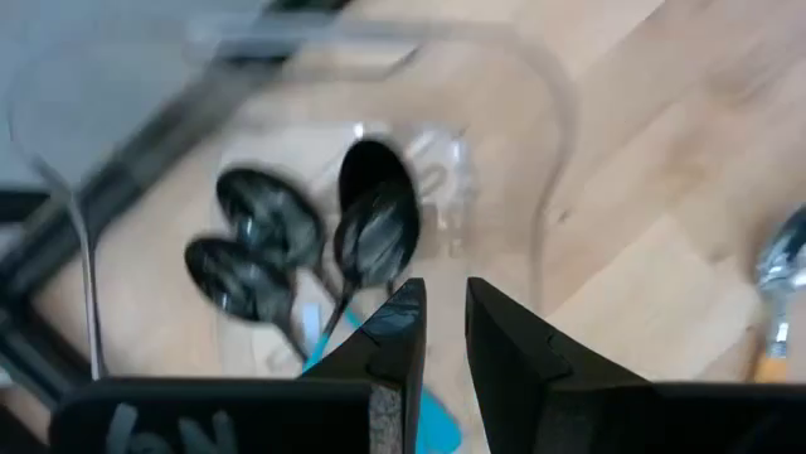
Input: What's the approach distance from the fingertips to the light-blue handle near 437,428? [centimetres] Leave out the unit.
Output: 9.2
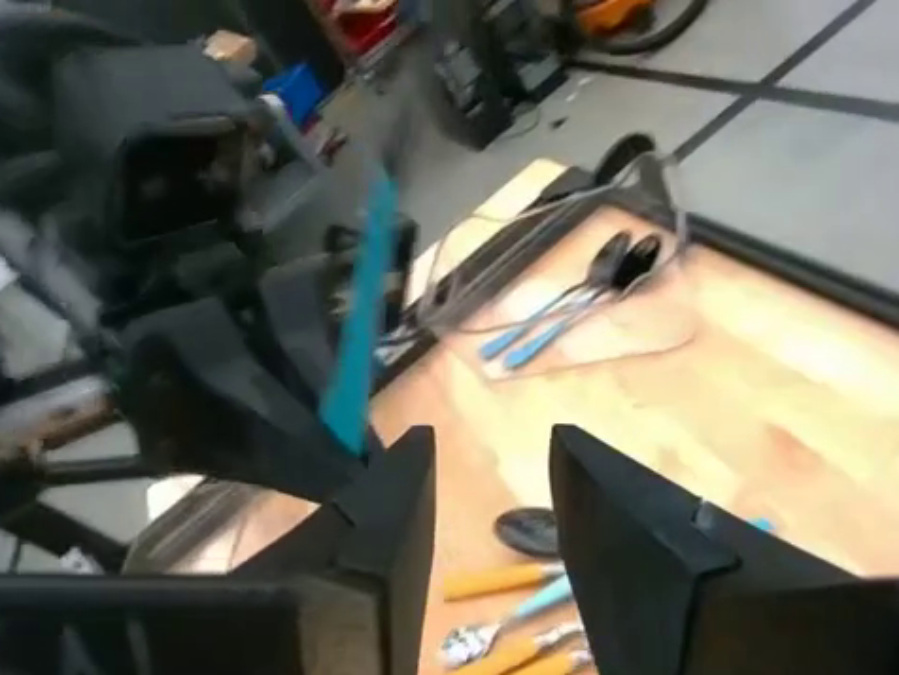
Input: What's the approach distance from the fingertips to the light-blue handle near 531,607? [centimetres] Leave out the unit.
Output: 26.1
